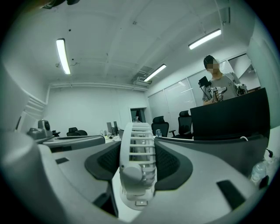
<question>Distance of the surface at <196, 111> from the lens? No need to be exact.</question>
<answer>0.40 m.</answer>
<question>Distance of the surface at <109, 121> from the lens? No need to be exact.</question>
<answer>2.70 m.</answer>
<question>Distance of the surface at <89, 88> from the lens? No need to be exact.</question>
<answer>2.43 m.</answer>
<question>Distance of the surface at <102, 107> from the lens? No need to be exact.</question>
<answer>2.65 m.</answer>
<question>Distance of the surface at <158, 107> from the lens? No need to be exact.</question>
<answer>3.30 m.</answer>
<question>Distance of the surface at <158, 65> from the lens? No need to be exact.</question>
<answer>2.90 m.</answer>
